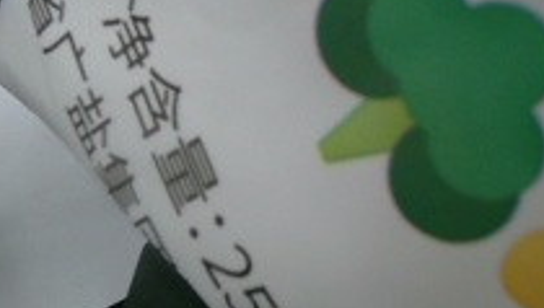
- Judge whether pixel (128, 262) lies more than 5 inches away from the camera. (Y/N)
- Y
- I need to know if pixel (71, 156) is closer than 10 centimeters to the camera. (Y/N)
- N
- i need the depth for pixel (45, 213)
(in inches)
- Around 8.3 inches.
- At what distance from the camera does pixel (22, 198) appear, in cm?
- 22.5 centimeters from the camera.
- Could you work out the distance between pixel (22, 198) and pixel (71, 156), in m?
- Estimated: 0.024 meters.
